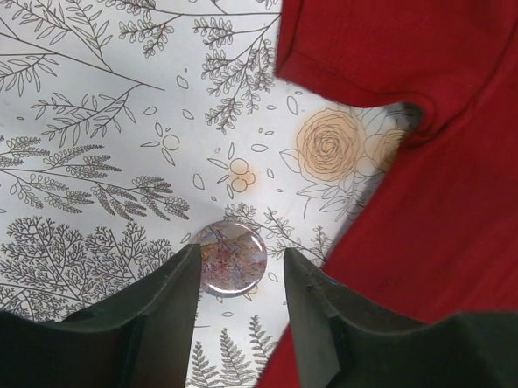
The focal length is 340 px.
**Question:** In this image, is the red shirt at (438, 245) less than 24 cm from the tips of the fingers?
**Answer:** Yes.

